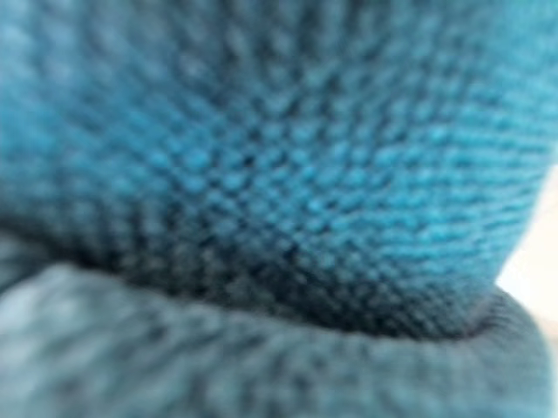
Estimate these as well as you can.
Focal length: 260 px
How far back from the lens is the spot at pixel (13, 23)?
a: 5.0 centimeters
b: 2.7 centimeters
=> b
Estimate the extra distance from the camera to the spot at pixel (508, 252) compared with the spot at pixel (240, 377).
a: 0.4 centimeters
b: 1.2 centimeters
c: 0.7 centimeters
d: 2.2 centimeters
=> d
What's the camera depth reading for the spot at pixel (257, 279)?
a: 6.0 centimeters
b: 11.3 centimeters
c: 1.7 centimeters
d: 3.2 centimeters
=> a
